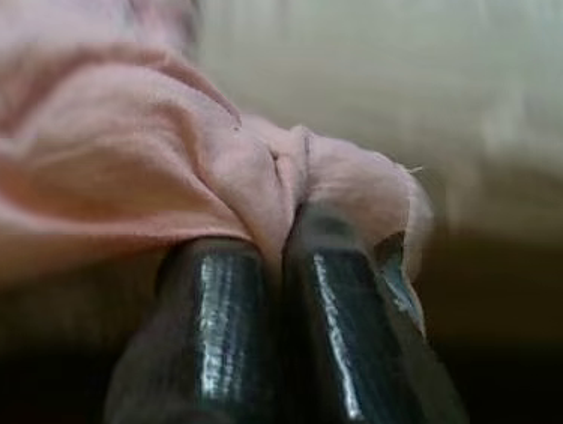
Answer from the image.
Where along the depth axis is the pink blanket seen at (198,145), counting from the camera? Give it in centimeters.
I'd say 9.0 cm.
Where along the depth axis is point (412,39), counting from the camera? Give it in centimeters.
I'd say 57.7 cm.
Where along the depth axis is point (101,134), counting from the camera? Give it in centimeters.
I'd say 9.3 cm.
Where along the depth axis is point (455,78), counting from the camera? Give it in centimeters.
I'd say 55.2 cm.
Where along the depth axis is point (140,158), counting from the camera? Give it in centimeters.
I'd say 8.9 cm.
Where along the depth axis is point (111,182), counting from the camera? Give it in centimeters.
I'd say 9.1 cm.
